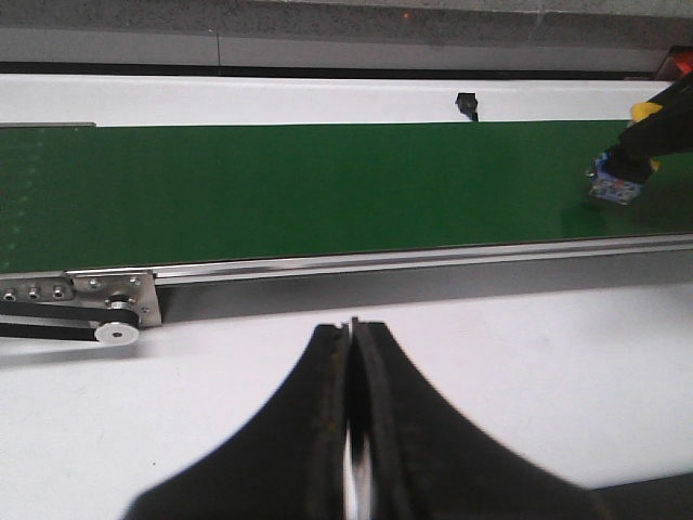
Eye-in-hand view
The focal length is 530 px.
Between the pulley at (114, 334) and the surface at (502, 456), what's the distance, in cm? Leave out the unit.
34
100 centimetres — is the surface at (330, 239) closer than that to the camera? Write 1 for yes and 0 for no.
1
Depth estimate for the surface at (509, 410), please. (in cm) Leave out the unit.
39
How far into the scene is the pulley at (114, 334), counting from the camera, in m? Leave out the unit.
0.36
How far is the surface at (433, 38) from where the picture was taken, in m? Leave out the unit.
0.63
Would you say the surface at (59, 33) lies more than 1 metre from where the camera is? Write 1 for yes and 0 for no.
0
